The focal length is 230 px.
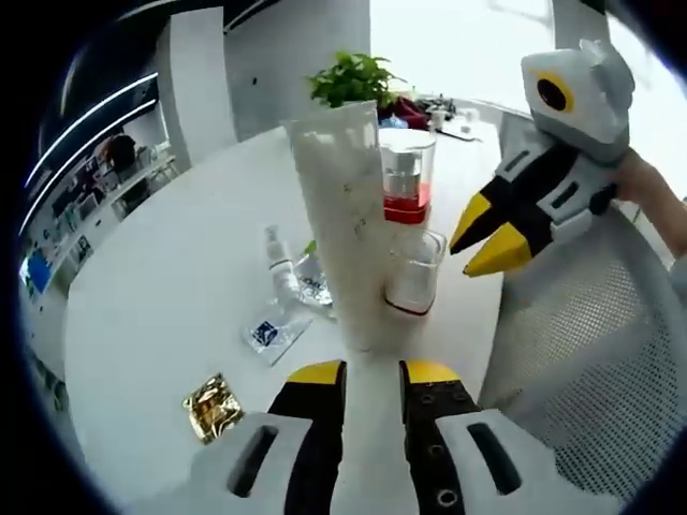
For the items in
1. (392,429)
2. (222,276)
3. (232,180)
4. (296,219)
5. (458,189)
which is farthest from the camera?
(232,180)

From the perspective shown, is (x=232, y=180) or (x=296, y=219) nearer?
(x=296, y=219)

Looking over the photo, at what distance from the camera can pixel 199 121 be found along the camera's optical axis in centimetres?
159.2

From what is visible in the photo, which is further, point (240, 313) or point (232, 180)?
point (232, 180)

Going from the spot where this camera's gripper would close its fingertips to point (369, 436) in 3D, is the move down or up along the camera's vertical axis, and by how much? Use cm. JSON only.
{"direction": "down", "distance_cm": 8.4}

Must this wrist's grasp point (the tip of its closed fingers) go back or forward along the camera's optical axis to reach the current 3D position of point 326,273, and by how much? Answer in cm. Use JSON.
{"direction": "back", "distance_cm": 2.4}

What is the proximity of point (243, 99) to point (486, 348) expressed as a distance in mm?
3537

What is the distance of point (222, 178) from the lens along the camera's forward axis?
1.772ft

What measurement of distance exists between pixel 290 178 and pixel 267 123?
9.209ft

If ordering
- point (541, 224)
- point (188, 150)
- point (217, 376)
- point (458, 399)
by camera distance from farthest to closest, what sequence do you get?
point (188, 150) → point (217, 376) → point (541, 224) → point (458, 399)

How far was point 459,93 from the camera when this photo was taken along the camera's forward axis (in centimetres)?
149.0

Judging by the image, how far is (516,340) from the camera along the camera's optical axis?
182mm

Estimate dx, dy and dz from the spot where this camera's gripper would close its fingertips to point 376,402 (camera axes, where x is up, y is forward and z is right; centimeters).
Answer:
(-6.3, 3.8, 1.1)

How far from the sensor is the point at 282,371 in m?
0.182

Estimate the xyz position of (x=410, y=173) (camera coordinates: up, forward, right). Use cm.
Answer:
(5.1, 11.8, 2.5)

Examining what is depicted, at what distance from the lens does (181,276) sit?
0.268 m

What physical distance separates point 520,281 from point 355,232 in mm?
232

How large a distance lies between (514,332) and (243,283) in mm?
317

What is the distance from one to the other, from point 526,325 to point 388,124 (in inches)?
27.52

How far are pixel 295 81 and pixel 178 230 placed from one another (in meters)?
2.614

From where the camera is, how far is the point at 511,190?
0.131 meters

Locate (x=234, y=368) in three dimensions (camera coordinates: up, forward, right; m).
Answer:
(-0.102, 0.180, -0.129)

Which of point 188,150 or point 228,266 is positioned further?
point 188,150

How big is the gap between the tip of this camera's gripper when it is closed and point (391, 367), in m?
0.076

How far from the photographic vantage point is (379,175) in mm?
96

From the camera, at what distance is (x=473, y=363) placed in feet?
0.589

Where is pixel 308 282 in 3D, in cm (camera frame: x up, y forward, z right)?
(-2.0, 25.2, -6.5)
